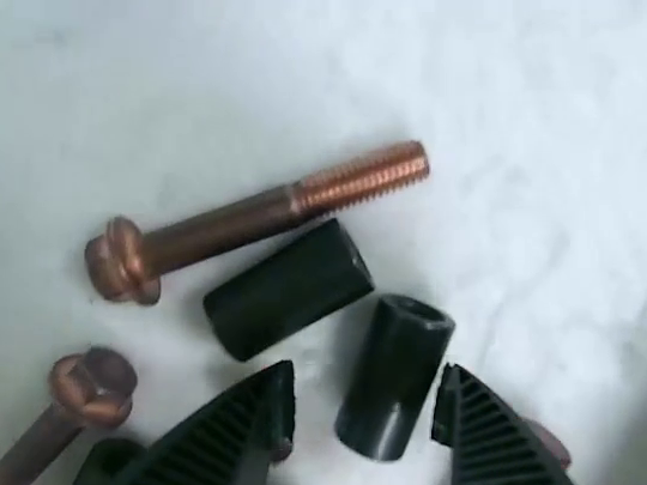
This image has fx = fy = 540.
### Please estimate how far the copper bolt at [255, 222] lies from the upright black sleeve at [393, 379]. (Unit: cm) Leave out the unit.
4.5

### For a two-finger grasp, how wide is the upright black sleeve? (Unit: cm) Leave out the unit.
1.7

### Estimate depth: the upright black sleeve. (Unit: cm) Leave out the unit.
11.7

